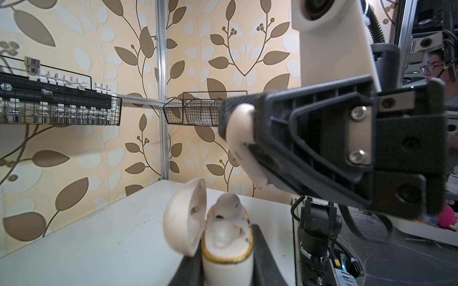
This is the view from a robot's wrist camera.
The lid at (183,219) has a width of 2.1 centimeters.
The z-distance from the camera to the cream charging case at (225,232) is 7.3 centimeters.
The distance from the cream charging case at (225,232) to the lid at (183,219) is 2.0 centimeters.
